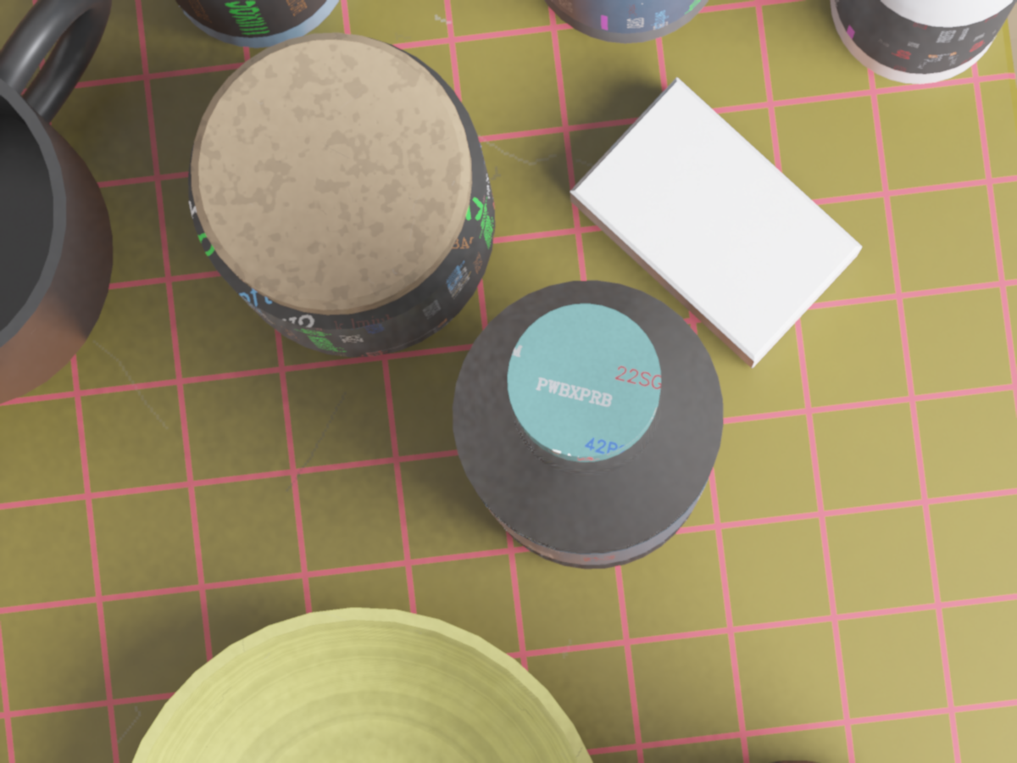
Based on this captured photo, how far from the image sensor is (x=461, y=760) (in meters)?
0.92

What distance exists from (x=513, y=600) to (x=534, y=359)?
9.26 inches

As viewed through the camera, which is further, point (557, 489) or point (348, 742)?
point (348, 742)

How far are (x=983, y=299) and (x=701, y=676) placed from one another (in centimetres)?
12.2

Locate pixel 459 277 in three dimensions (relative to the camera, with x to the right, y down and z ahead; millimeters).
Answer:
(-12, -25, 876)

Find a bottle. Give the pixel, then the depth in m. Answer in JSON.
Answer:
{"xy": [588, 422], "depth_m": 0.700}

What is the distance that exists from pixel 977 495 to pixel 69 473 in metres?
0.24

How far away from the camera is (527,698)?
89.7cm

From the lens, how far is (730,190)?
913 mm

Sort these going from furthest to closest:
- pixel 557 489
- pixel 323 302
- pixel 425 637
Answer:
1. pixel 425 637
2. pixel 323 302
3. pixel 557 489

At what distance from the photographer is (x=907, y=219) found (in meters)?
0.93

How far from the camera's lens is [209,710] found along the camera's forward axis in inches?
35.65

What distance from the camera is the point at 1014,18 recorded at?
1.56 metres

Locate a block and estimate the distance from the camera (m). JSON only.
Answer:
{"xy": [714, 222], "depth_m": 0.913}

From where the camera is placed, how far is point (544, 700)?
0.89 meters

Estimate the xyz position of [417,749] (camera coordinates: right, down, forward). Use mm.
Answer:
(-23, 94, 922)

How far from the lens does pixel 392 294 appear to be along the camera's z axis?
83.7 centimetres

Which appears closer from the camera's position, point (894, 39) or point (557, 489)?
point (557, 489)

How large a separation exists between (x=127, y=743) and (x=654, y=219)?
192 millimetres
